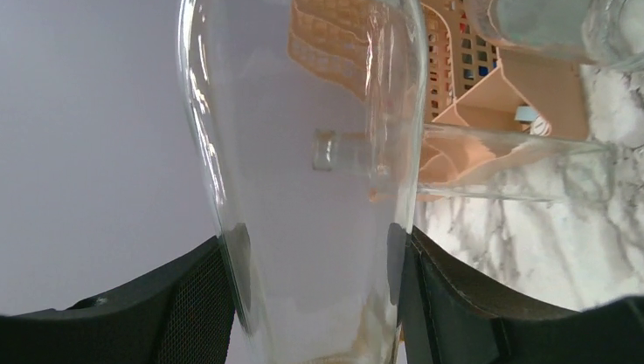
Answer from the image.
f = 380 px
Along the viewing direction, how far away is the point at x=70, y=254, in centimeters? Roughly is fine. -> From the lens, the point at x=70, y=254 is about 57 cm away.
Is the point at x=148, y=31 located more distant from the camera compared to the point at x=460, y=250? Reply YES or NO. -> YES
Determine the distance from the point at x=98, y=30 to the point at x=70, y=254. In centimeters, please. Roughly is fine. -> The point at x=70, y=254 lies at a distance from the point at x=98, y=30 of about 38 cm.
Which of the point at x=226, y=87 and the point at x=58, y=100 is at the greater distance from the camera? -> Out of the point at x=226, y=87 and the point at x=58, y=100, the one further from the camera is the point at x=58, y=100.
the depth at the point at x=162, y=51, in centimeters? Roughly is fine. -> The camera is separated from the point at x=162, y=51 by 68 cm.
Please tell me the depth of the point at x=98, y=30 as seen from the camera. In centimeters, please. Roughly is fine. -> The camera's distance to the point at x=98, y=30 comes out to 66 cm.
How far is the point at x=58, y=100 away from the point at x=226, y=87, in centimeters? Roughly is fine. -> distance from the point at x=58, y=100 to the point at x=226, y=87 is roughly 66 cm
